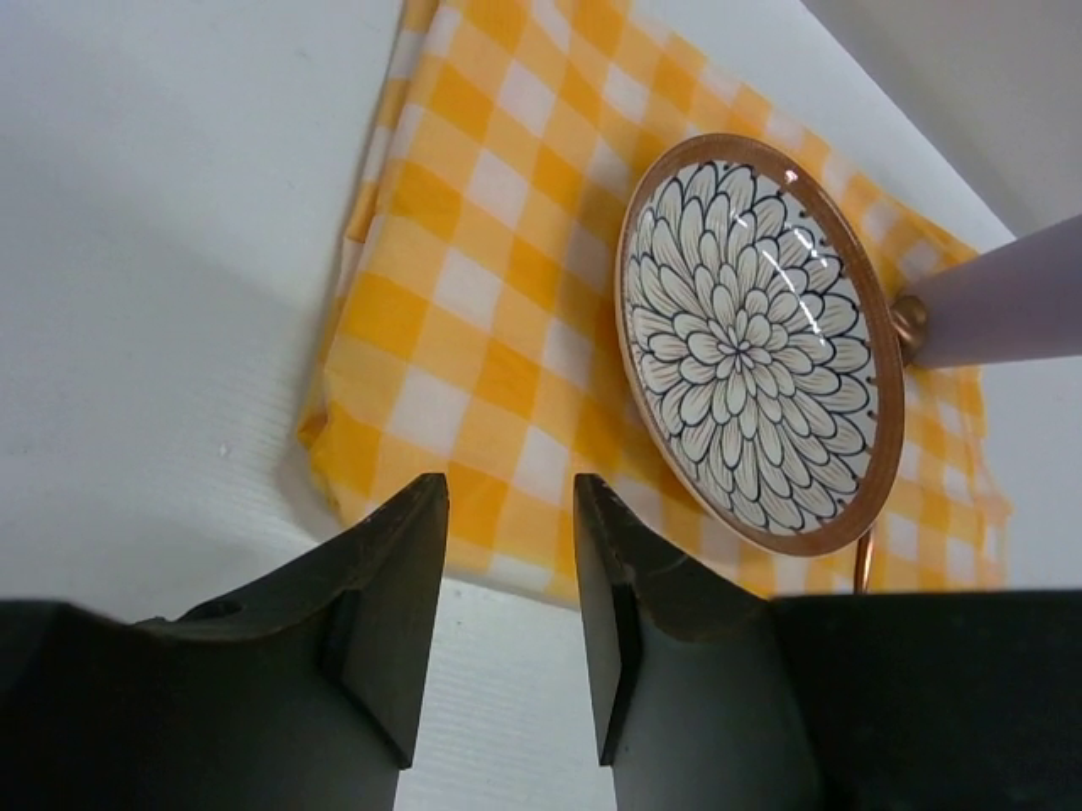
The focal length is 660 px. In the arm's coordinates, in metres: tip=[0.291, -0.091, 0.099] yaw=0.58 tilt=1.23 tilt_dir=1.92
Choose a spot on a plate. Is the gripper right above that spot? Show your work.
Plate: pixel (753, 347)
Going straight down, the gripper lands at: (379, 526)
Offset right in the picture ≈ 0.189 m
Offset up in the picture ≈ 0.101 m
Picture right, in the arm's axes = (cos(yaw), sin(yaw)) = (cos(0.58), sin(0.58)) = (0.836, 0.548)
Picture up, in the arm's axes = (-sin(yaw), cos(yaw)) = (-0.548, 0.836)
Move = offset right × picture right + offset up × picture up = 0.189 × (0.836, 0.548) + 0.101 × (-0.548, 0.836) = (0.103, 0.188) m
New position = tip + move = (0.291, -0.091) + (0.103, 0.188) = (0.394, 0.097) m
Length of the move = √(0.103² + 0.188²) = 0.214 m
Lined up (within 0.02 m)? 0.214 ≥ 0.02, so no
